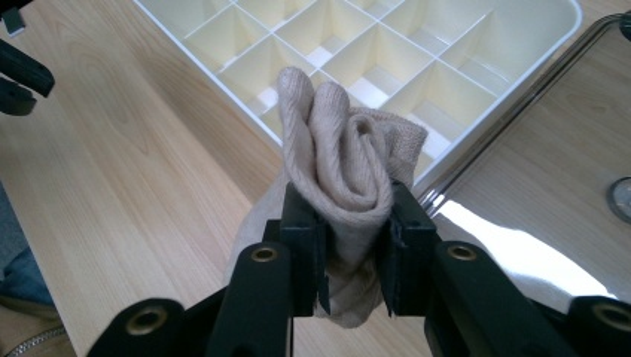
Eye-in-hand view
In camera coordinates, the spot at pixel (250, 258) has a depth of 0.07 m.
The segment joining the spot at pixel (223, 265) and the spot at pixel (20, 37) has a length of 0.40 m.
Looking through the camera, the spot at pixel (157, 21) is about 0.25 m away.
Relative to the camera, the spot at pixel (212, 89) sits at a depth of 0.32 m.
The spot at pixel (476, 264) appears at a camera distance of 0.06 m.
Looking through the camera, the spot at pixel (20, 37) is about 0.39 m away.
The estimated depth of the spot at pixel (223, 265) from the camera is 0.25 m.
